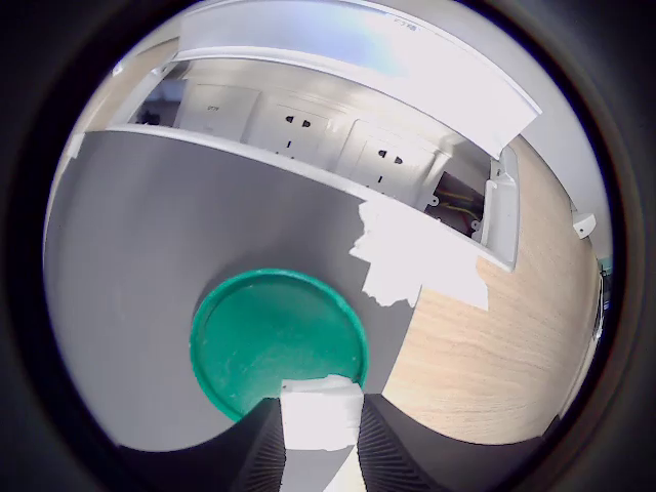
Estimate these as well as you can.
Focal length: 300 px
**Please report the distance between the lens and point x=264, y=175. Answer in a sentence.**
The depth of point x=264, y=175 is 13.5 centimeters.

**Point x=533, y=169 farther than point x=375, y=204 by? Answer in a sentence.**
Depth-wise, point x=533, y=169 exceeds point x=375, y=204 by 3.3 centimeters.

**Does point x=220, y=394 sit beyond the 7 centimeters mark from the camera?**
Yes.

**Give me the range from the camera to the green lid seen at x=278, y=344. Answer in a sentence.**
From the look of it, the green lid seen at x=278, y=344 is 12.5 centimeters from the camera.

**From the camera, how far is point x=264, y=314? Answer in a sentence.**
The image puts point x=264, y=314 at a depth of 12.5 centimeters.

